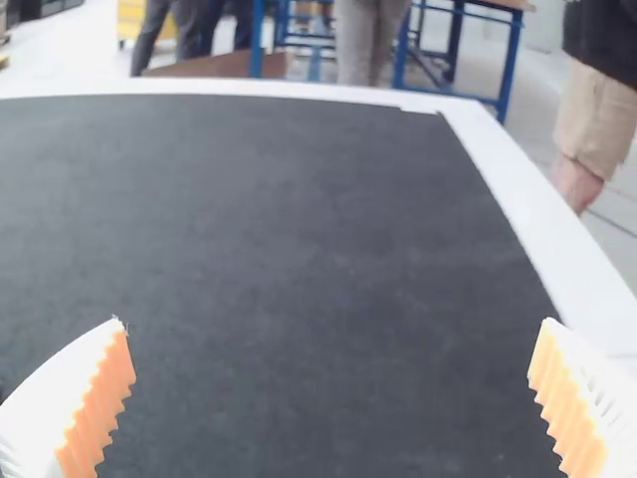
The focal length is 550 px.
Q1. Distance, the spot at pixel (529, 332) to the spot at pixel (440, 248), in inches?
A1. Around 5.5in.

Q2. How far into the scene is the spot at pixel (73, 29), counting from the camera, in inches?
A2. Its depth is about 247.3in.

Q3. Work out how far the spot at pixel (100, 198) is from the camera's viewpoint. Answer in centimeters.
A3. I'd say 56.1cm.

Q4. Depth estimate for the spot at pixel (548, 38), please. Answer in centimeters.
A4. I'd say 765.2cm.

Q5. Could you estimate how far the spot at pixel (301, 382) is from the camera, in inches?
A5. 14.3in or so.

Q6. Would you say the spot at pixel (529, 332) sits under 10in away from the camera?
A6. No.

